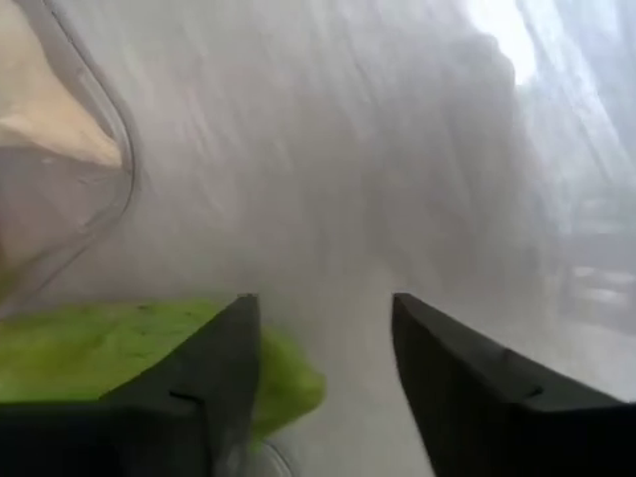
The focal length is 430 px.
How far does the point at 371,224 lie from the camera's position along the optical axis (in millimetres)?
134

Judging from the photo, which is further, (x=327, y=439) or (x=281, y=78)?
(x=327, y=439)

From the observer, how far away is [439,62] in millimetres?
120

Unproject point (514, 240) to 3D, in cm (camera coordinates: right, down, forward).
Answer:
(5.5, 0.1, 12.5)

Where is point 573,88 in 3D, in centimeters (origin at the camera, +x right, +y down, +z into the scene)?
(6.4, -3.8, 11.3)

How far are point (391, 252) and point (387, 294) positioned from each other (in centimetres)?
1.4

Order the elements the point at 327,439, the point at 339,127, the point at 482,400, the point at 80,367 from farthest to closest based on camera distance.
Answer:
the point at 327,439
the point at 339,127
the point at 80,367
the point at 482,400

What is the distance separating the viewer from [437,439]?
83mm

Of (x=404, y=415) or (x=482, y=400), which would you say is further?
(x=404, y=415)

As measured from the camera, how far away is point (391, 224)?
0.133 metres

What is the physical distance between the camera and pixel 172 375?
64mm

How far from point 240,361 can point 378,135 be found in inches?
3.06

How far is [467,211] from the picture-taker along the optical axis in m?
0.126

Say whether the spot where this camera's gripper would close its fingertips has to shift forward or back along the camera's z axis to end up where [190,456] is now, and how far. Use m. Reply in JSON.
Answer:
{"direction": "back", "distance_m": 0.055}

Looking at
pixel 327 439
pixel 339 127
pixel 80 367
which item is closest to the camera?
pixel 80 367

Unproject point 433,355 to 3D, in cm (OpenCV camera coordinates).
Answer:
(2.2, 2.2, 8.3)

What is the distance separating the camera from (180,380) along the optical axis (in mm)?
63

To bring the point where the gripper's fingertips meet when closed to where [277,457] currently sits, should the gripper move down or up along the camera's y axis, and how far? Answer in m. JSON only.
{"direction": "down", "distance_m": 0.064}

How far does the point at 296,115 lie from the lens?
0.437ft

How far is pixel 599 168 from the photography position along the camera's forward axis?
11.6 centimetres

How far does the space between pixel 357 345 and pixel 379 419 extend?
0.028 metres

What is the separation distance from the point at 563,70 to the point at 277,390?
0.367ft

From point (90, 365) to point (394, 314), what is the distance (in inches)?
3.13

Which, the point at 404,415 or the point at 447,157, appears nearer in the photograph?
the point at 447,157

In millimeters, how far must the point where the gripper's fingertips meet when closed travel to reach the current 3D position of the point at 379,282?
33

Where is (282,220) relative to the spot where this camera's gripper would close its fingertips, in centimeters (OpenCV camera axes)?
(-1.4, -2.5, 3.2)

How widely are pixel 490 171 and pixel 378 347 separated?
0.064m
